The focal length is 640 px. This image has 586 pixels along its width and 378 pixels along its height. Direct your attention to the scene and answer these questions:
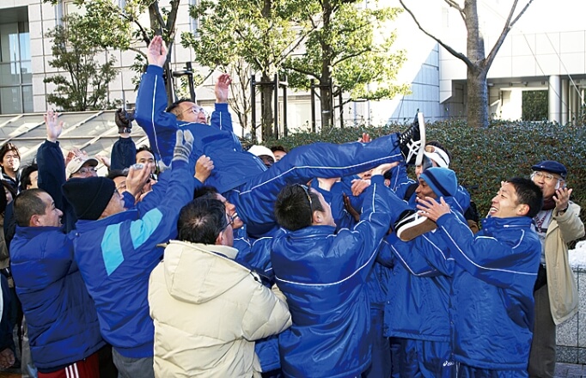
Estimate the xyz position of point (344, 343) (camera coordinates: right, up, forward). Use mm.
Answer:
(284, -858, 3547)

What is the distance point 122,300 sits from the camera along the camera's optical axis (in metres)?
3.65

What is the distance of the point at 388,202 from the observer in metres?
3.87

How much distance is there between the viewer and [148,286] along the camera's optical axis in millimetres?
3664

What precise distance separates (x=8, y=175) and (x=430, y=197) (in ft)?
17.4

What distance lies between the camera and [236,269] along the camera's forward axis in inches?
126

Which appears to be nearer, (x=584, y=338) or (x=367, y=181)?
(x=367, y=181)

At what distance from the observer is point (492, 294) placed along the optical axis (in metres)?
3.85

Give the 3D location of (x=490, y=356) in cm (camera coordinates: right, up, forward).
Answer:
(119, -101, 384)

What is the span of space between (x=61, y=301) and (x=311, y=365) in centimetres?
177

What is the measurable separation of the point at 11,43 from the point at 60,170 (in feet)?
95.2

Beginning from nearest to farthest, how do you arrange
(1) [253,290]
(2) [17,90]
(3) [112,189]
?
(1) [253,290]
(3) [112,189]
(2) [17,90]

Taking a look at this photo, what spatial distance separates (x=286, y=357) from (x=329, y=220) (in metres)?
0.83

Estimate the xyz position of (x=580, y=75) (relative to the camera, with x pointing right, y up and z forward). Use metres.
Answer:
(11.05, 4.38, 24.50)

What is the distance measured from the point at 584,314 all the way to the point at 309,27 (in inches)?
411

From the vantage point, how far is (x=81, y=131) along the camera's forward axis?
13523mm

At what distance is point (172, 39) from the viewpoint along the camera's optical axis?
38.1 ft

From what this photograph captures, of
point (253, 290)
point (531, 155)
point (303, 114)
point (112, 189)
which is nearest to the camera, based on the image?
point (253, 290)

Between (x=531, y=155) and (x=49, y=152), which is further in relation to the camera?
(x=531, y=155)

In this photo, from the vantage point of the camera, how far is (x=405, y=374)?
430 centimetres

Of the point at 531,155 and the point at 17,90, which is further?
the point at 17,90

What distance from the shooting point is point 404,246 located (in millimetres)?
4039

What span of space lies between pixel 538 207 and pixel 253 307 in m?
1.91
